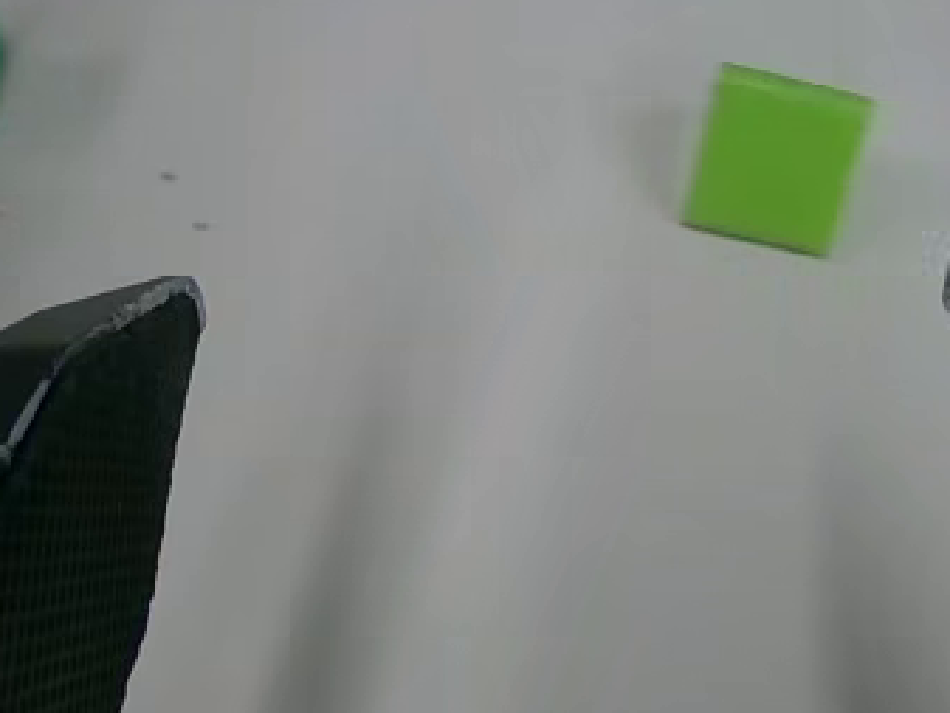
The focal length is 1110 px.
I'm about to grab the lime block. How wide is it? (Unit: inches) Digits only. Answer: 1.1
